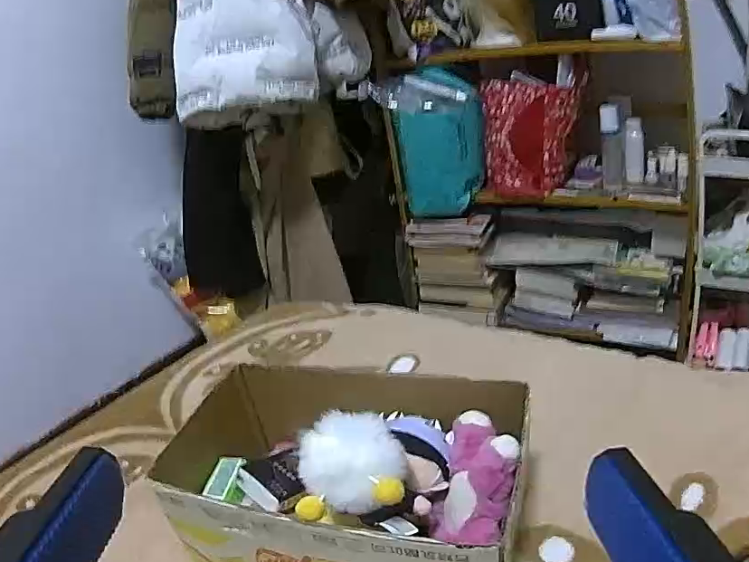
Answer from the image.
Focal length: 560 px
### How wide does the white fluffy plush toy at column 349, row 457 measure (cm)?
6.3

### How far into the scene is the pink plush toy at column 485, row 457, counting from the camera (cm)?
32.4

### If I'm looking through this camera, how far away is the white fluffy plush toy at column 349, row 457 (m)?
0.306

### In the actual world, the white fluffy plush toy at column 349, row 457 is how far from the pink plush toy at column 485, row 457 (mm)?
85

